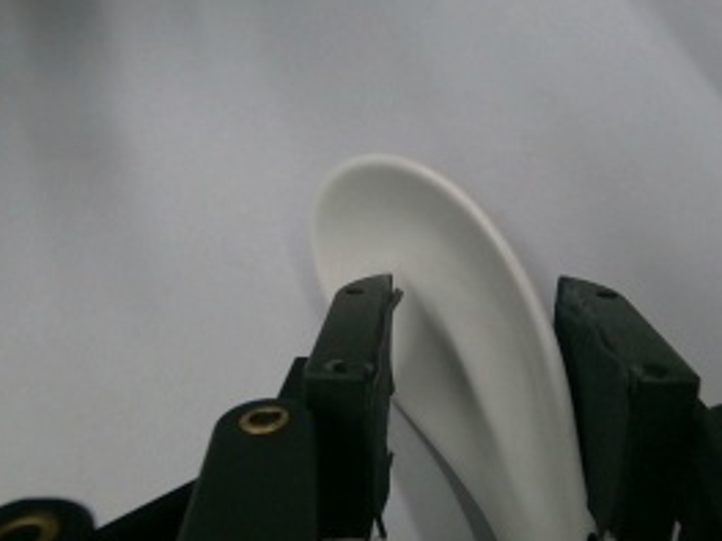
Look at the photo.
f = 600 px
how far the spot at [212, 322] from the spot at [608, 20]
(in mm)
118 millimetres.
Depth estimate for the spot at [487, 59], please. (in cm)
14.4 centimetres.
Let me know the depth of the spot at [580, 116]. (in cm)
13.2 centimetres.
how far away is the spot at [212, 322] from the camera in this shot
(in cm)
12.4 centimetres.
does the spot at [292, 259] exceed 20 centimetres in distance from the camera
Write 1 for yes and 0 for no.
0
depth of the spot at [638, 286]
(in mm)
113 millimetres.
